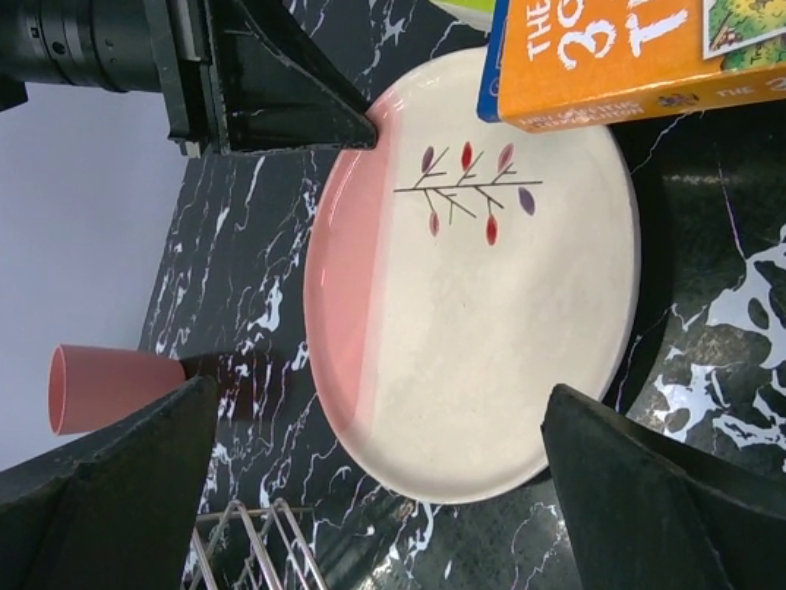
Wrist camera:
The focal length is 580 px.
Q: Seen from the wrist camera, is moving the pink cup toward the plate at <472, 273> a move to the right or to the left?
A) right
B) left
A: A)
Q: vertically in the picture, does the pink cup go down or up to reach the plate at <472, 273>?
A) up
B) down
A: A)
Q: Is a 40 centimeters forward movement of the gripper going to overshoot the pink cup with the fingertips?
A) Yes
B) No
A: A)
Q: If the gripper picked up the pink cup, would it bring it closer to the camera or farther from the camera to place it at the plate at <472, 273>?
A) farther
B) closer
A: B)
